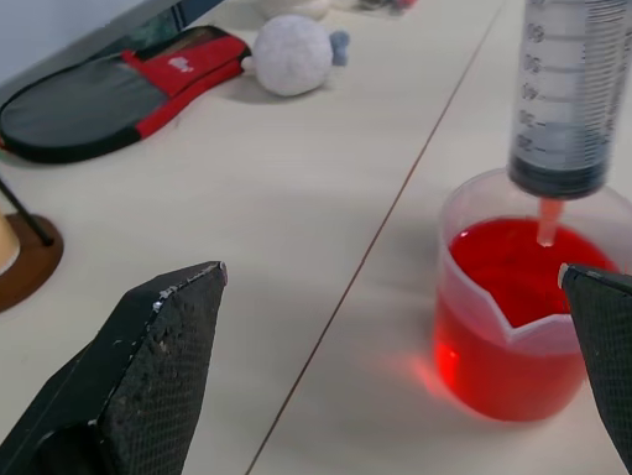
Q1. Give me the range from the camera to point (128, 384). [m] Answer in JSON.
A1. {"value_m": 0.063}

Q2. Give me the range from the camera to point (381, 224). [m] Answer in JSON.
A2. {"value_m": 0.360}

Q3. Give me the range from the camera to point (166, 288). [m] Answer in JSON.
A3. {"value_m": 0.078}

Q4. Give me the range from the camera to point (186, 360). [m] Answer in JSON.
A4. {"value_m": 0.080}

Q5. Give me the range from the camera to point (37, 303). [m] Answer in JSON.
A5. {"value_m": 0.346}

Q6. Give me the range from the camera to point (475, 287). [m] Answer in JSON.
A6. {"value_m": 0.195}

